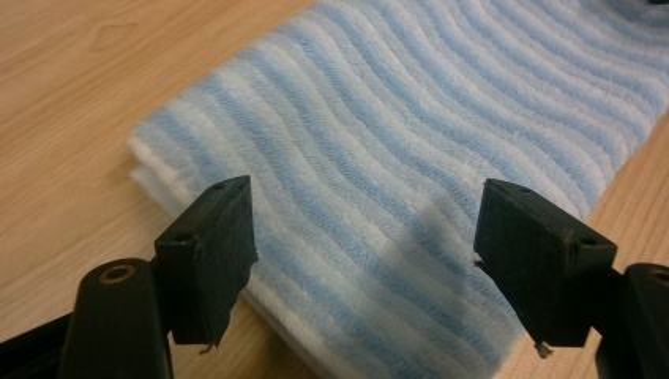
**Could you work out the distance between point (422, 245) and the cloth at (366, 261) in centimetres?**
roughly 1.7 cm

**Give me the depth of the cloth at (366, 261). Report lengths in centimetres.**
roughly 9.7 cm

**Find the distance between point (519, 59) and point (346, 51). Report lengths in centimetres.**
roughly 8.5 cm

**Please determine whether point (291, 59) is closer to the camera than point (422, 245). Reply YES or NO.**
NO

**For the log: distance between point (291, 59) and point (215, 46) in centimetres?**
roughly 4.3 cm

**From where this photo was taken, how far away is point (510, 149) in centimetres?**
roughly 13.2 cm

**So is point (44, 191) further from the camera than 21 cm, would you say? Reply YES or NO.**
NO

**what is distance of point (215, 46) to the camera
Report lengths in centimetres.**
roughly 15.3 cm

